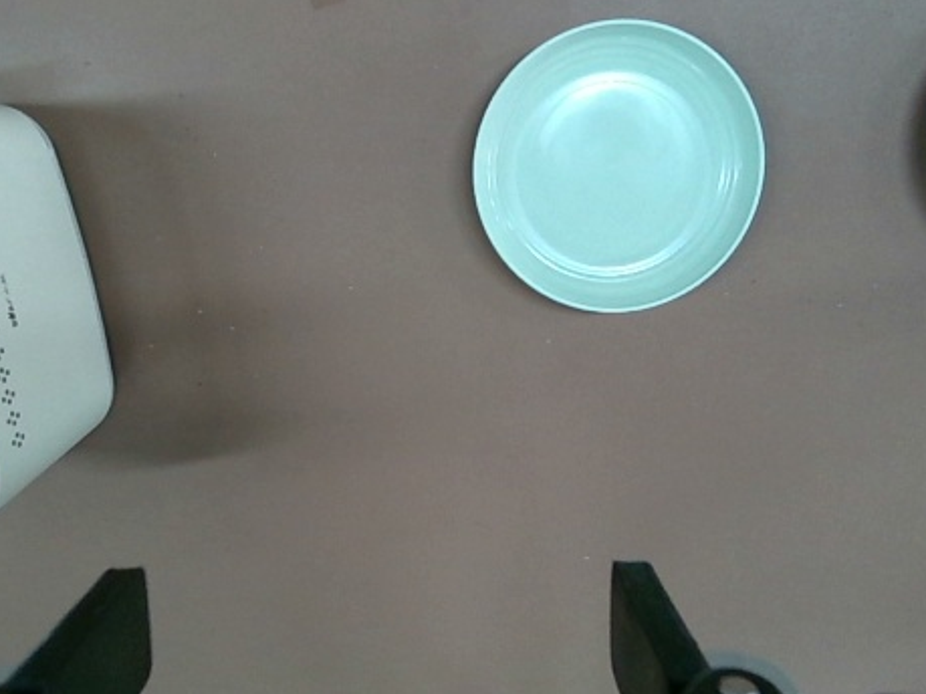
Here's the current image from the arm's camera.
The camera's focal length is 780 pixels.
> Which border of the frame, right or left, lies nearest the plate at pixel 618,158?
right
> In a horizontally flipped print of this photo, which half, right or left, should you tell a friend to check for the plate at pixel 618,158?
left
